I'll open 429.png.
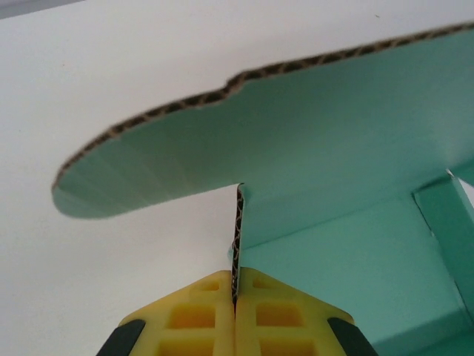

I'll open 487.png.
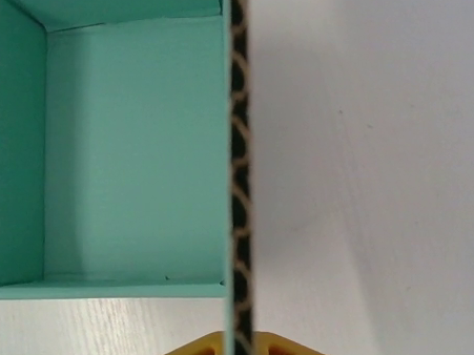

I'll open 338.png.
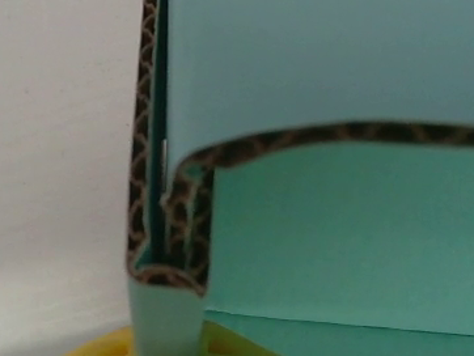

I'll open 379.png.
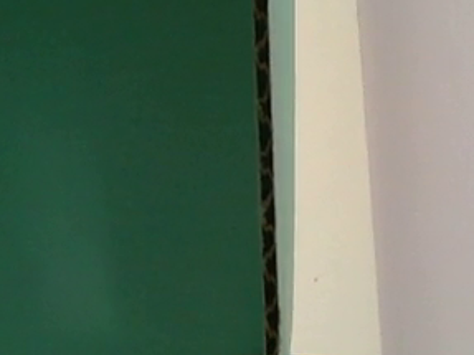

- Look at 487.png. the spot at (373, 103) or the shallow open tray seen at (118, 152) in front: The shallow open tray seen at (118, 152)
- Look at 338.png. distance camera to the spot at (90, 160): 15 cm
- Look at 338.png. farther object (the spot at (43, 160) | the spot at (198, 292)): The spot at (43, 160)
